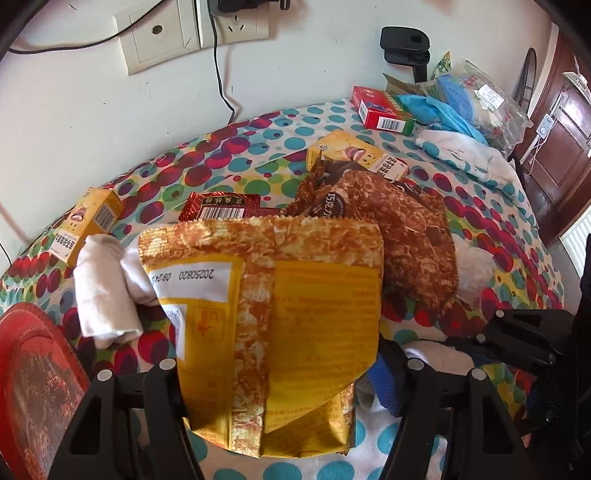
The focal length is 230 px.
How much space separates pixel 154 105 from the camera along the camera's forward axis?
203 millimetres

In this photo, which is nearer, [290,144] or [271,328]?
[271,328]

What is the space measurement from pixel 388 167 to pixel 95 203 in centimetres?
28.4

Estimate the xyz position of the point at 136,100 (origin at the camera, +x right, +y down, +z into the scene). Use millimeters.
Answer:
(-178, -163, 183)

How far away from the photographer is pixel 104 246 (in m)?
0.119

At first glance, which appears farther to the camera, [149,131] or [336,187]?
[149,131]

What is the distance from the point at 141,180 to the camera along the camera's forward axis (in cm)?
22.1

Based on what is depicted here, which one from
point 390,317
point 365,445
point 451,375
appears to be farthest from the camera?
point 390,317

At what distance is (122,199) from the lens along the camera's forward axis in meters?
0.204

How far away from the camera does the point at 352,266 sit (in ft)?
0.298

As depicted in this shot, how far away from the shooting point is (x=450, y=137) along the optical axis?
25.9 cm

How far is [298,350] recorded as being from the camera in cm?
7.4

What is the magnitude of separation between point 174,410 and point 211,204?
5.67 inches

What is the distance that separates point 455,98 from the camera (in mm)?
284

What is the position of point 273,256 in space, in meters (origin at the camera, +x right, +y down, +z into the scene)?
(-0.008, 0.006, 0.085)

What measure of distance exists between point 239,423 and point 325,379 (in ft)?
0.117

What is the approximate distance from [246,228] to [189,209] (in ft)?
0.339
